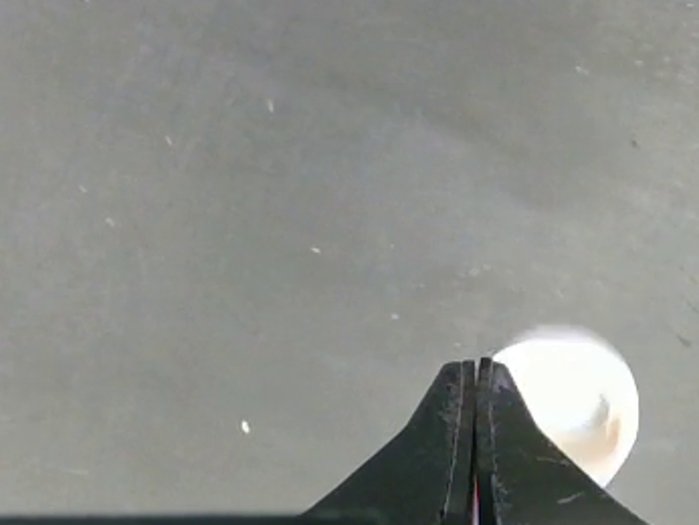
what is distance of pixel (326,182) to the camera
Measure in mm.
204 millimetres
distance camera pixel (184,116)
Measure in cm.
20.4 centimetres
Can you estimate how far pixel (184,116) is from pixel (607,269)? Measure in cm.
11.3 centimetres
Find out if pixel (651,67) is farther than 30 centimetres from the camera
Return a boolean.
false
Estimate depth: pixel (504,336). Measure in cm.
21.1 centimetres
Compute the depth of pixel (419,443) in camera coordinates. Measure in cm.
10.3 centimetres
